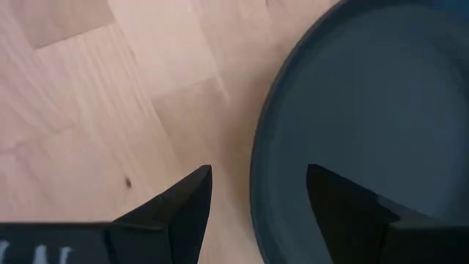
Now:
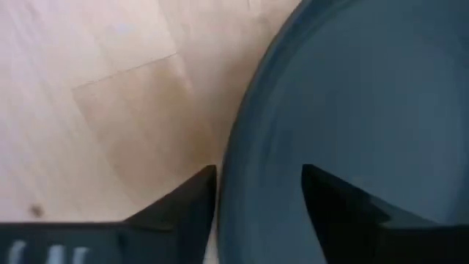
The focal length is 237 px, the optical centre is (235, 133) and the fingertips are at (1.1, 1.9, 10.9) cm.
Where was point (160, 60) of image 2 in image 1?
[207, 80]
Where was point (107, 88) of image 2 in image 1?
[174, 99]
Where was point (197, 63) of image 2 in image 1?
[232, 79]
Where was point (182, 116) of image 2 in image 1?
[222, 118]
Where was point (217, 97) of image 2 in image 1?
[246, 103]
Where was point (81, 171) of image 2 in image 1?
[156, 157]
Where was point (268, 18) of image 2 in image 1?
[281, 44]
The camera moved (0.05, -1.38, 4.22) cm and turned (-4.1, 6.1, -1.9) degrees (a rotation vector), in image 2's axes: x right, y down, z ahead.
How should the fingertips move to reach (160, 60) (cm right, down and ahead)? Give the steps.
In image 1: (207, 80)
Lens distortion: small
With the camera's turn undone = (207, 80) rotated by (4.1, -6.1, 1.9) degrees = (182, 59)
Shift in x = 182 - 160 = 22 px
Pixels from centre = 182 - 235 = -53 px
Depth = (focal length · move right - pixels from centre · move ahead) / shift = (237 · 0.05 - (-53) · 4.22) / 22 = (11.85 - (-223.66)) / 22 = 235.51 / 22 = 10.7 cm
Right of the camera = (x - centre x) · depth / focal length = (160 - 235) · 10.7 / 237 = -3.4 cm
Down from the camera = (y - centre y) · depth / focal length = (60 - 133) · 10.7 / 237 = -3.3 cm
Offset = (right, down, depth) - fingertips = (-3.4, -3.3, 10.7) - (1.1, 1.9, 10.9) = (-4.5, -5.2, -0.2) cm
Would the fingertips close on that exact spot? no
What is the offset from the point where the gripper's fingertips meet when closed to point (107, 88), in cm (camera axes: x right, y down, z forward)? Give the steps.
In image 1: (174, 99)
Lens distortion: small
With the camera's turn undone = (174, 99) rotated by (4.1, -6.1, 1.9) degrees = (147, 77)
Shift in x = 147 - 107 = 40 px
Pixels from centre = 147 - 235 = -88 px
Depth = (focal length · move right - pixels from centre · move ahead) / shift = (237 · 0.05 - (-88) · 4.22) / 40 = (11.85 - (-371.36)) / 40 = 383.21 / 40 = 9.6 cm
Right of the camera = (x - centre x) · depth / focal length = (107 - 235) · 9.6 / 237 = -5.2 cm
Down from the camera = (y - centre y) · depth / focal length = (88 - 133) · 9.6 / 237 = -1.8 cm
Offset = (right, down, depth) - fingertips = (-5.2, -1.8, 9.6) - (1.1, 1.9, 10.9) = (-6.3, -3.7, -1.3) cm
Would the fingertips close on that exact spot? no
